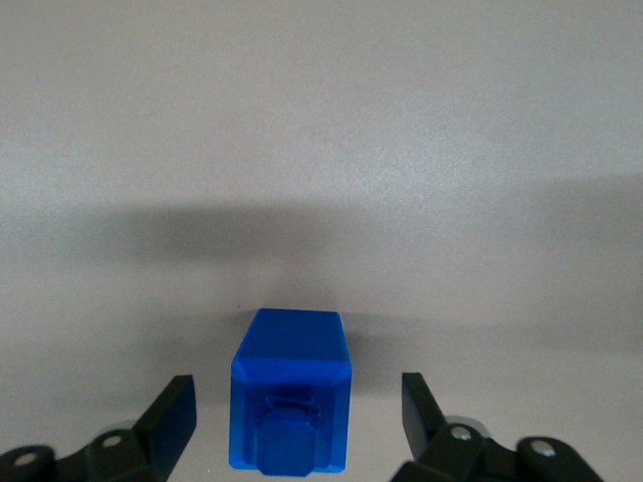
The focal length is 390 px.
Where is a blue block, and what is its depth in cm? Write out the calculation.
Location: (291, 364)
Edges: (231, 390), (348, 396)
Span in the image = √((348 − 231)² + (396 − 390)²) = 117 px
Actual span ≈ 4.4 cm
Distance = focal length × actual span ÷ span in the image = 390 × 4.4 ÷ 117 = 14.7 cm
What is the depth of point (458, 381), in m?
0.22
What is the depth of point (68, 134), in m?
0.20
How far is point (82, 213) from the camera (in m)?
0.21
